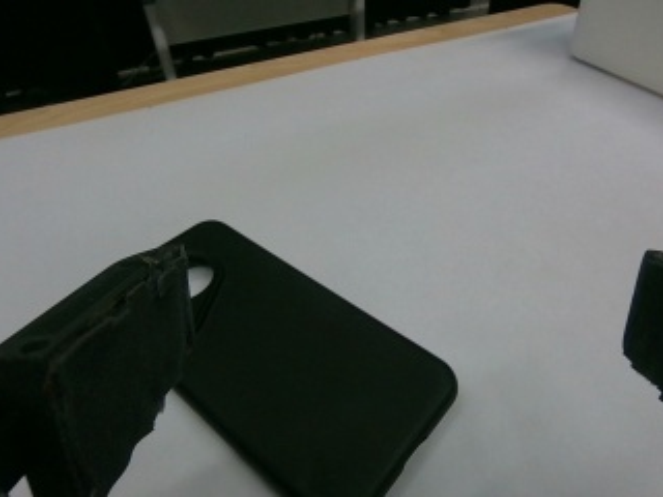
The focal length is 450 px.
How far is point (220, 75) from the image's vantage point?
1.554 feet

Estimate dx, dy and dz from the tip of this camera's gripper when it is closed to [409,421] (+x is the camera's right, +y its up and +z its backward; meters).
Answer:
(0.010, -0.057, -0.052)

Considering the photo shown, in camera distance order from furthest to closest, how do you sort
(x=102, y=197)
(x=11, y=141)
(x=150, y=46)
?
(x=150, y=46)
(x=11, y=141)
(x=102, y=197)

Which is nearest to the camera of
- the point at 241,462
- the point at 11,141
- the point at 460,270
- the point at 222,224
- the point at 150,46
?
the point at 241,462

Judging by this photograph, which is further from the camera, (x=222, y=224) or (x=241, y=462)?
(x=222, y=224)

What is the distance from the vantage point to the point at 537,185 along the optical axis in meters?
0.279

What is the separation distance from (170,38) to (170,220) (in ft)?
4.978

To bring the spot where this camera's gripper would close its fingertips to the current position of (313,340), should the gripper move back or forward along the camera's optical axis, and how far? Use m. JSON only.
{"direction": "forward", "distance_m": 0.081}

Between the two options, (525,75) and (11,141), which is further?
(525,75)

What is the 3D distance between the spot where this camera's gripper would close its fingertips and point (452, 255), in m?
0.134

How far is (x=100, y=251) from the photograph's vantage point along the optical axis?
24.9cm

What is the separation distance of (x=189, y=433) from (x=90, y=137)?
0.258 meters

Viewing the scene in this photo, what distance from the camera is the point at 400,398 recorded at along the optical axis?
170 mm

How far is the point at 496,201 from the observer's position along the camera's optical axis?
0.269m

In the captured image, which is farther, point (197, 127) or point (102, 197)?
point (197, 127)

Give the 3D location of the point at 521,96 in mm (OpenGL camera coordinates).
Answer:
(163, 131, -373)

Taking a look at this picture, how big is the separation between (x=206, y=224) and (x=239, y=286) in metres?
0.054

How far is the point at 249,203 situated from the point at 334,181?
0.184ft

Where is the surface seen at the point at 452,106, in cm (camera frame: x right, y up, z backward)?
(10.0, 11.7, -36.2)

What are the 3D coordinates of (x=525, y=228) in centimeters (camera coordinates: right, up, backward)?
(11.2, 1.1, -25.0)

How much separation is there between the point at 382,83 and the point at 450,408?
305mm

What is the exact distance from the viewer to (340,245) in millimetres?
246

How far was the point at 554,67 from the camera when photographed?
415 millimetres

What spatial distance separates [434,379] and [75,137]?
312 mm

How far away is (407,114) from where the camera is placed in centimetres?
35.4

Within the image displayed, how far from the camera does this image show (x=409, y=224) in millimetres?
256

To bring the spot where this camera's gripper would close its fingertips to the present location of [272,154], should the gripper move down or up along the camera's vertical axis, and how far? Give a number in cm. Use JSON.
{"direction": "up", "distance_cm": 7.2}
